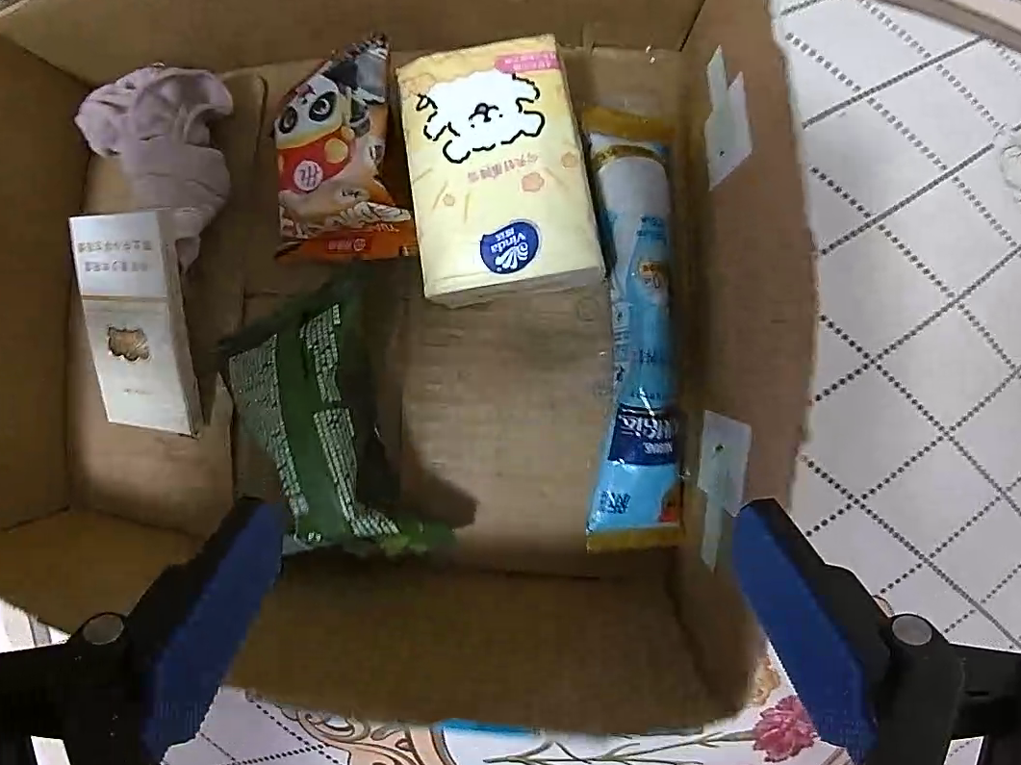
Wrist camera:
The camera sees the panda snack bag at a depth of 21.7 cm.
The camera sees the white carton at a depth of 23.2 cm.
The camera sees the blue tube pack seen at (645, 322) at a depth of 21.9 cm.
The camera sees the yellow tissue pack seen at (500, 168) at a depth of 20.5 cm.
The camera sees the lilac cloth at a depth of 22.6 cm.
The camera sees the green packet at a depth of 21.3 cm.
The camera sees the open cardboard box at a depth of 16.8 cm.
